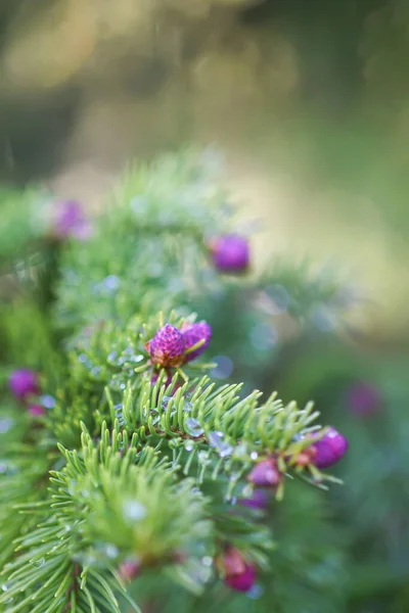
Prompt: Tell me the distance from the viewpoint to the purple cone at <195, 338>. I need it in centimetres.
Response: 26.8

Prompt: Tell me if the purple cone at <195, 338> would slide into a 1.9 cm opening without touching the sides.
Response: Yes

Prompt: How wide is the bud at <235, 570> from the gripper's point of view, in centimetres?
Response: 0.9

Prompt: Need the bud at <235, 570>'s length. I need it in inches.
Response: 0.6

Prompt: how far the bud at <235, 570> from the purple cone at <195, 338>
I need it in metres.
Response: 0.074

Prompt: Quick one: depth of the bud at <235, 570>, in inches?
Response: 10.8

